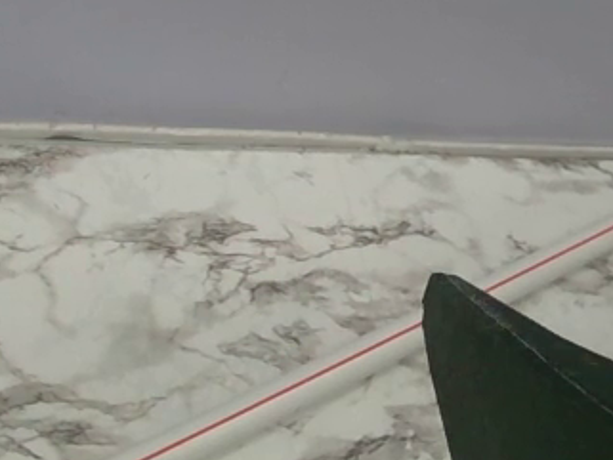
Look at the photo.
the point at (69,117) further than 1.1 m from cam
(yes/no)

No.

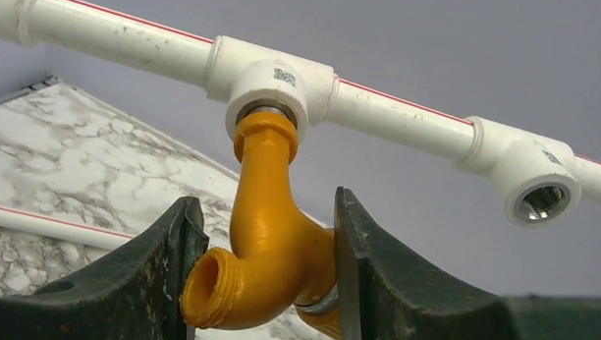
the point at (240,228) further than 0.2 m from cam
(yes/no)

No.

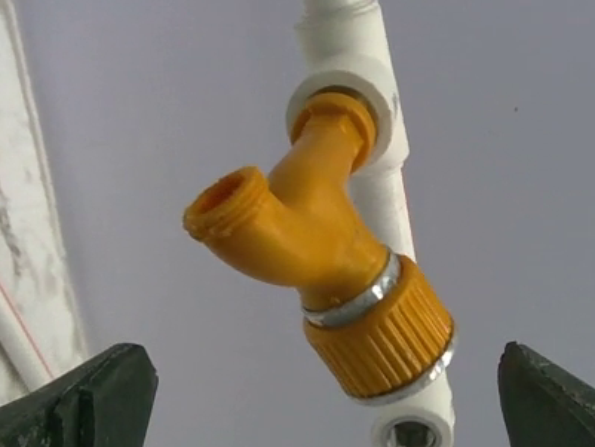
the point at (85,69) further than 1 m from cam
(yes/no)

No.

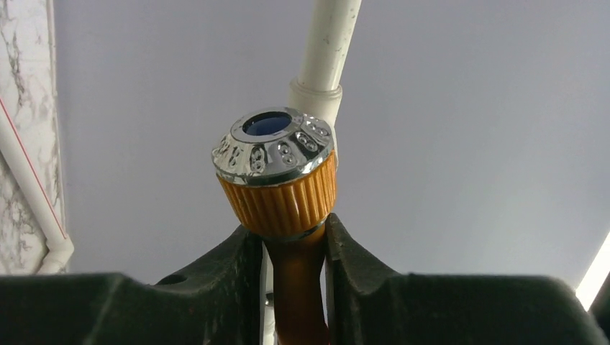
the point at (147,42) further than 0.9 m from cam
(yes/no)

No.

